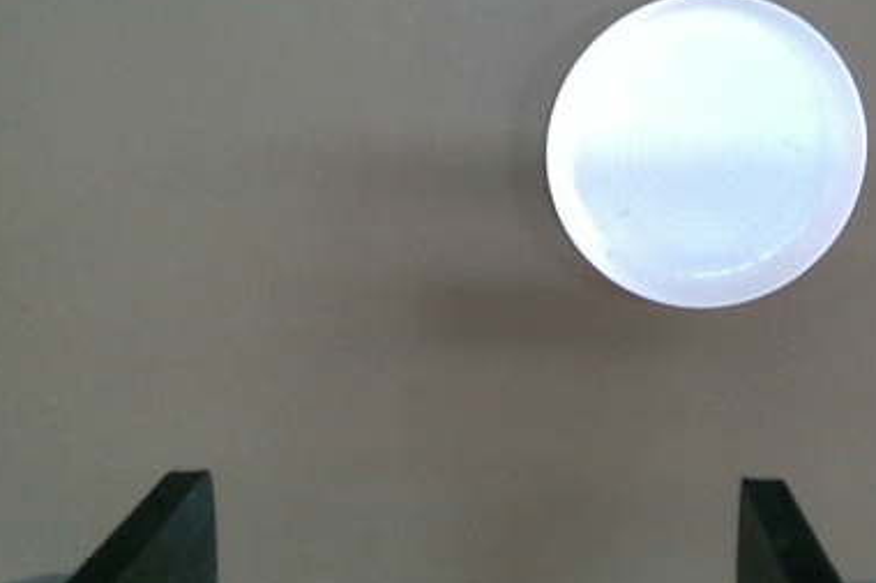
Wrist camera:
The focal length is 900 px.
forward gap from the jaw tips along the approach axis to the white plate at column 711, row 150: 37 centimetres.
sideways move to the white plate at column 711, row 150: Right: 11 centimetres.
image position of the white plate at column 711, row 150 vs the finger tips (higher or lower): Higher.
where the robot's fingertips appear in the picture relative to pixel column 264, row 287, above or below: Below.
